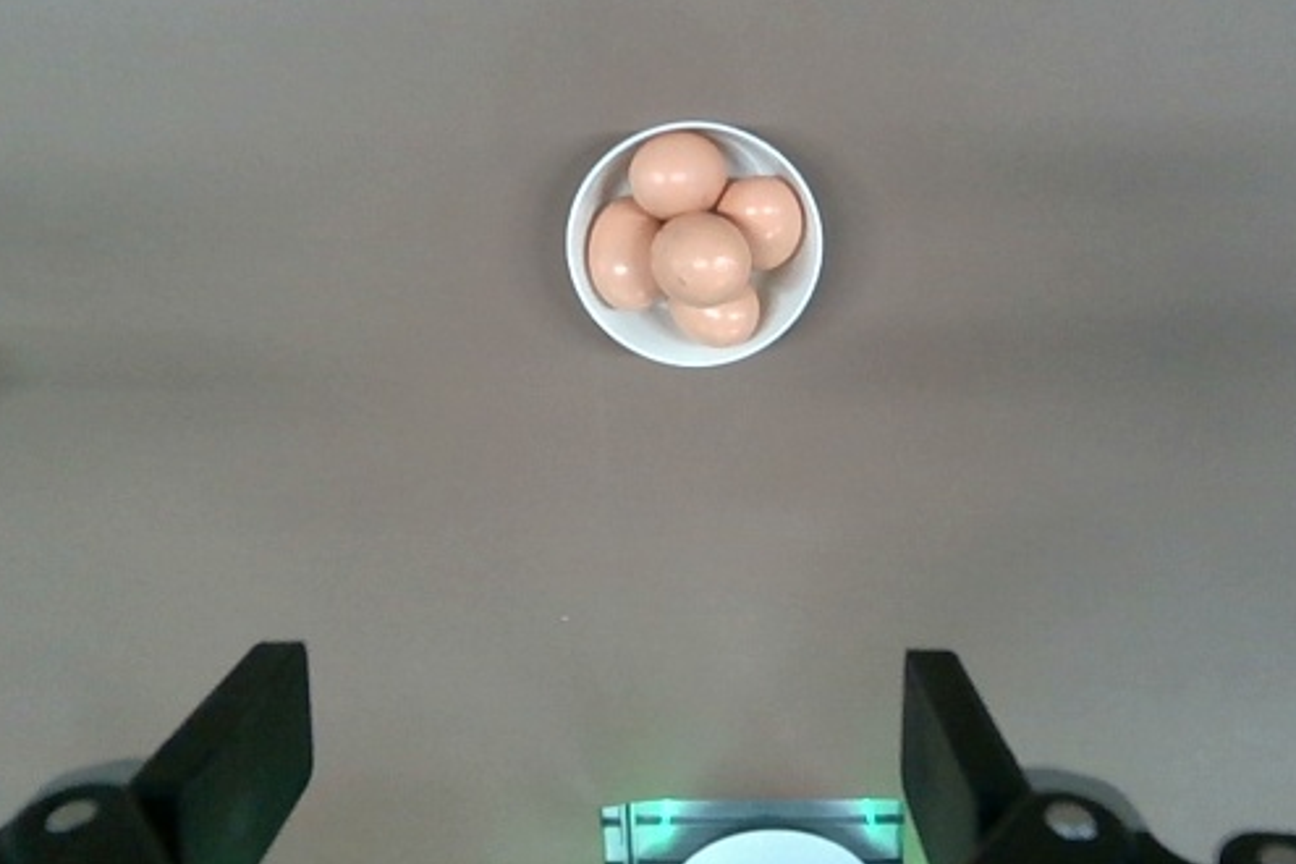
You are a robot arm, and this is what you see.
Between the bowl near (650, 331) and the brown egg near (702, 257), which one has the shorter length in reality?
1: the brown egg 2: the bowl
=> 1: the brown egg
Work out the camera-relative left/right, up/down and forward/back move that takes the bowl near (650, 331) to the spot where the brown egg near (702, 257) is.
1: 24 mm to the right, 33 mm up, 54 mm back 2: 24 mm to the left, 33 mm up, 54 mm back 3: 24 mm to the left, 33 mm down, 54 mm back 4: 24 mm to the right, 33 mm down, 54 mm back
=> 1: 24 mm to the right, 33 mm up, 54 mm back
